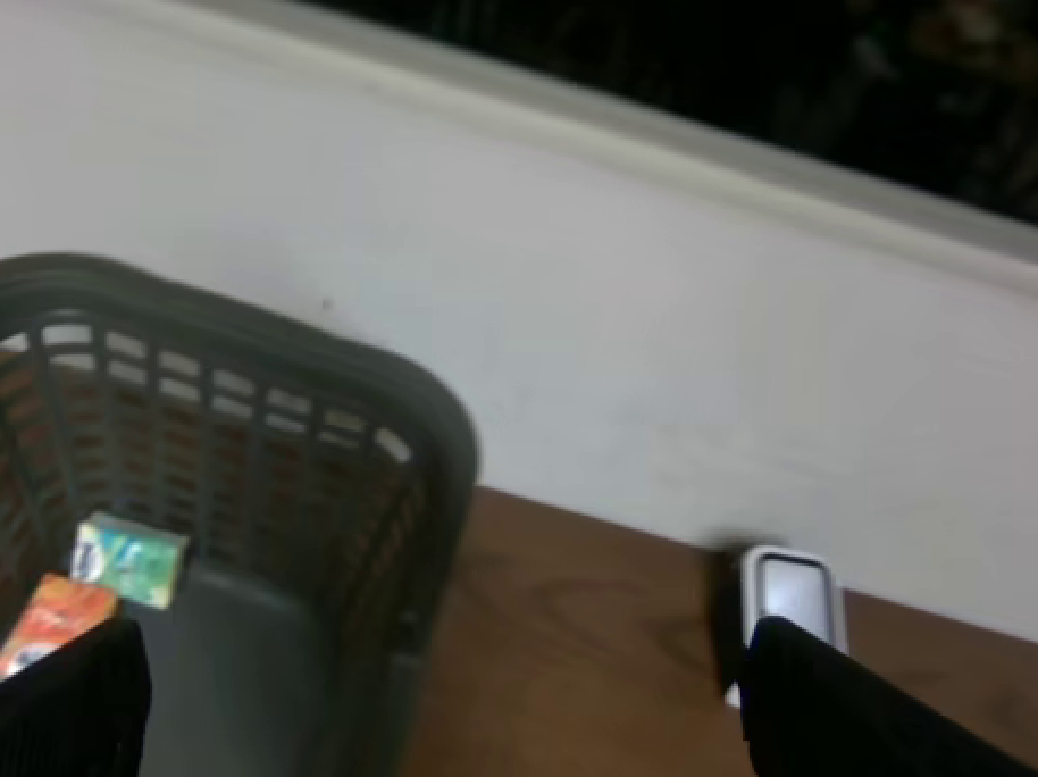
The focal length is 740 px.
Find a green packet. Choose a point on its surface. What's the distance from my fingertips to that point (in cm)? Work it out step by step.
Where the fingertips would meet: at (429, 659), depth ≈ 9.5 cm
Green packet: at (126, 553), depth ≈ 52.8 cm
Forward = object depth - fingertip depth = 52.8 - 9.5 = 43.3 cm
Right of the fingertips ≈ -22.2 cm
Down from the fingertips ≈ 7.7 cm
Total distance = √(forward² + right² + down²) = √(43.3² + (-22.2)² + 7.7²) = 49.3 cm
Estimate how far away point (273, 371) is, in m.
0.431
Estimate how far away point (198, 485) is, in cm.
51.7
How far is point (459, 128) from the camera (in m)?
0.478
